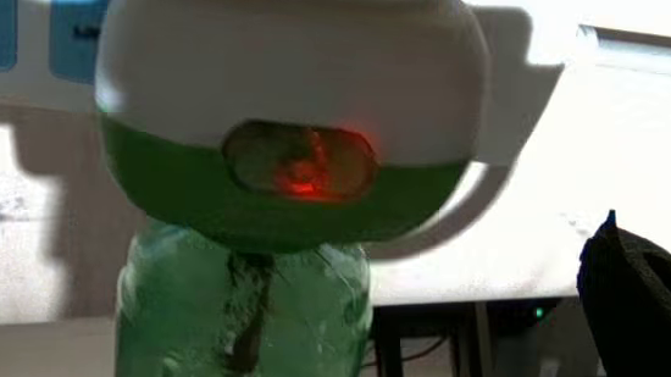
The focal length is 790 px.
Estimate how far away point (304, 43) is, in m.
0.09
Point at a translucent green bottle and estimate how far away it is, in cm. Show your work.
Pixel: (243, 323)
Edges: (117, 338), (358, 366)
Size in the image = sqrt((358 - 117)^2 + (366 - 338)^2) = 243 px
Physical size: about 4.4 cm
Depth = focal length * physical size / size in the image = 790 * 4.4 / 243 = 14.3 cm
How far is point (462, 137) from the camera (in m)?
0.10
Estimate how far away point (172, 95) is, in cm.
9.4
